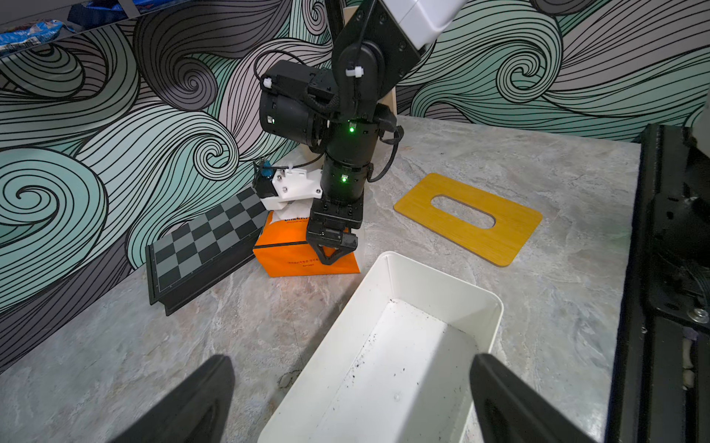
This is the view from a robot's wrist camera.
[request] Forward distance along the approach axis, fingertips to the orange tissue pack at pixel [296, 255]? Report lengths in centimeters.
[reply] Around 25.2 cm to go.
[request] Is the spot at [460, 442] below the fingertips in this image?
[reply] Yes.
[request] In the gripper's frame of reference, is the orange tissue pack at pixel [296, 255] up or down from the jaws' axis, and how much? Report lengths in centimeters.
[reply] The gripper's vertical error to the orange tissue pack at pixel [296, 255], expressed in its own frame, is 11.8 cm down.
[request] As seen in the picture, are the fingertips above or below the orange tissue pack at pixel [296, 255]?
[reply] In the picture, the fingertips are below the orange tissue pack at pixel [296, 255].
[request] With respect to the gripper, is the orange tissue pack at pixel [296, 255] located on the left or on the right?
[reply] For the orange tissue pack at pixel [296, 255], it's left.
